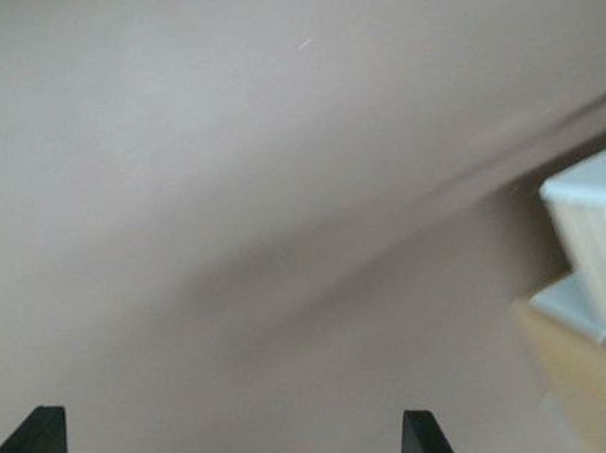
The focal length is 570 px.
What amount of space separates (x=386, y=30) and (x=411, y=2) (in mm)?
31

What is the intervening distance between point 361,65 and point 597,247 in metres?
0.225

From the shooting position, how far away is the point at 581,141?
51.8 cm

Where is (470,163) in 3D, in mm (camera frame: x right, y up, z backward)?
(146, 56, -503)

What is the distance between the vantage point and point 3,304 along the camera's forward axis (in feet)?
1.496

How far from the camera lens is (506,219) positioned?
1.702ft

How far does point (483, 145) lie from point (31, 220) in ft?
1.268

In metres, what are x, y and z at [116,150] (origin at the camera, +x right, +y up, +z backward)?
(-0.151, 0.062, -0.450)

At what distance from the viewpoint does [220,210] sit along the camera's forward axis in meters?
0.473

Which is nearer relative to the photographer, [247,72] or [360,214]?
[247,72]

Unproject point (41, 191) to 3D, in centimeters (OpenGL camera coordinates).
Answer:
(-21.0, 2.8, -44.6)

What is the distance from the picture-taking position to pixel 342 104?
18.70 inches

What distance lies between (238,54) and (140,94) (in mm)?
85

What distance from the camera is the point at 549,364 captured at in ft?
1.717

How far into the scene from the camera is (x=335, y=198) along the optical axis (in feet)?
1.601

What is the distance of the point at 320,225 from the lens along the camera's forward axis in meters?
0.490

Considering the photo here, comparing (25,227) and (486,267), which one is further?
(486,267)

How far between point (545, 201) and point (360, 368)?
225 millimetres

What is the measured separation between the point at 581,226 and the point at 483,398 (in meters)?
0.223

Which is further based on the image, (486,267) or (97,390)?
(486,267)

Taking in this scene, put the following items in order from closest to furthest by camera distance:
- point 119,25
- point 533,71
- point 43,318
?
point 119,25 → point 43,318 → point 533,71

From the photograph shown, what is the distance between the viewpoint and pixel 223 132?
0.462 m

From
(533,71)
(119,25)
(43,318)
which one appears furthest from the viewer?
(533,71)
